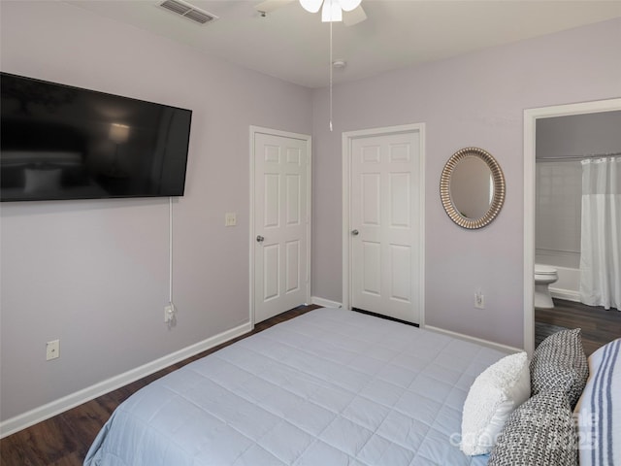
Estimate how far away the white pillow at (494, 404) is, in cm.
121.3
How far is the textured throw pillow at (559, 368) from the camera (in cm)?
137.9
